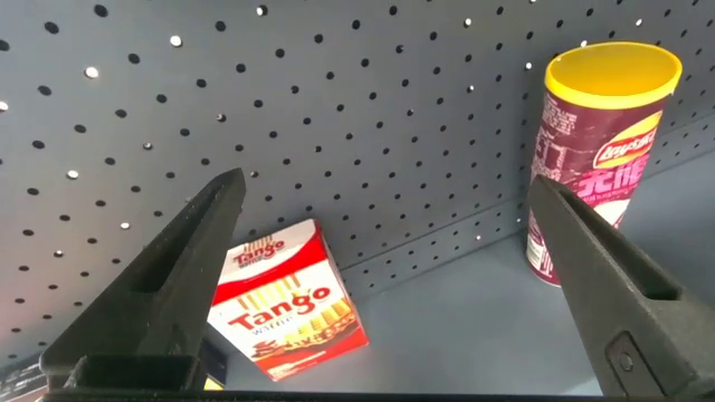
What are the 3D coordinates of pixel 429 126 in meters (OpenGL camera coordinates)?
(0.058, 0.063, -0.293)

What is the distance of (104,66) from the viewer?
201mm

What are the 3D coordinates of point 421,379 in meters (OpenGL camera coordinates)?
(0.057, -0.156, -0.325)

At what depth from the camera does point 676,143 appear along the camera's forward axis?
15.97 inches

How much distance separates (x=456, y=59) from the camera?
0.869 feet

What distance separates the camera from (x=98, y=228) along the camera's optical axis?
25.8cm

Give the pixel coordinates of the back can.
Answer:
[604, 145]

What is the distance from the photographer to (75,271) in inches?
10.70

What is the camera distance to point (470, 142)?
1.039 ft

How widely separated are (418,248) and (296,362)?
0.161 meters

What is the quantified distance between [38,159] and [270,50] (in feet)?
0.509

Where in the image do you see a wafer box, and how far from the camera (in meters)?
(284, 307), 0.282 meters

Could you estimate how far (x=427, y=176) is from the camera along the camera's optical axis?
12.78 inches

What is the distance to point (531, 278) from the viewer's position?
370 mm

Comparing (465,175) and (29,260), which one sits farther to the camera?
(465,175)

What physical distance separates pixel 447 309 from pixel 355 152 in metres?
0.191

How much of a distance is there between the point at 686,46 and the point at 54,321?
59.1 cm

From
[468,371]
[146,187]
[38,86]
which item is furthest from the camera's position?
[468,371]

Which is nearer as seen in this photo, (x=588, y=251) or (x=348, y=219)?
(x=588, y=251)
